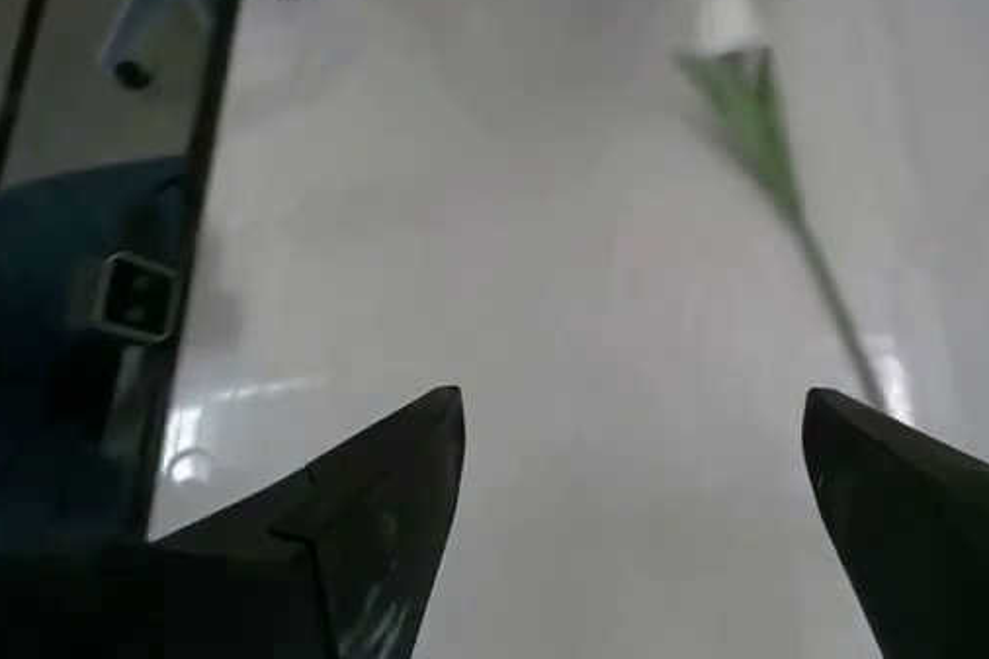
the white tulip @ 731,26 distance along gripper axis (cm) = 25
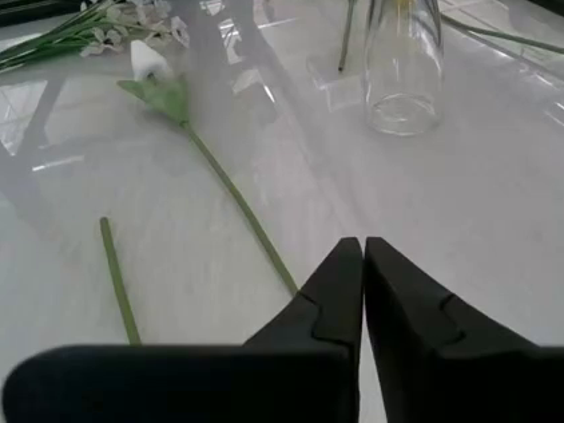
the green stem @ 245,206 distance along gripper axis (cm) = 15
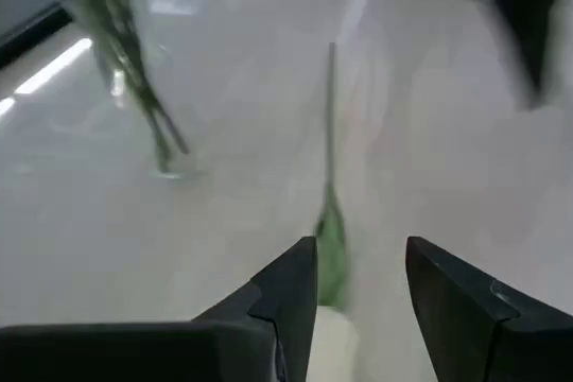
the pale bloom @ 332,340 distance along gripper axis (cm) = 5
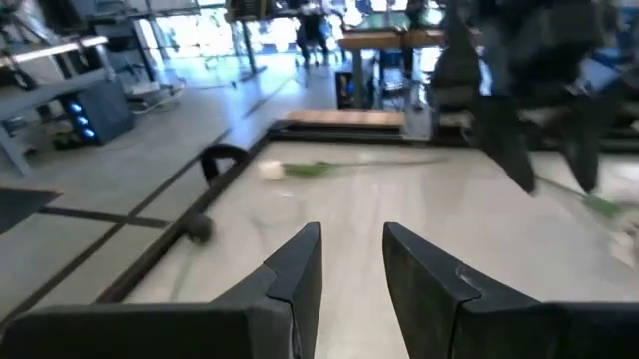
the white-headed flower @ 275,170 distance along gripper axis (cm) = 42
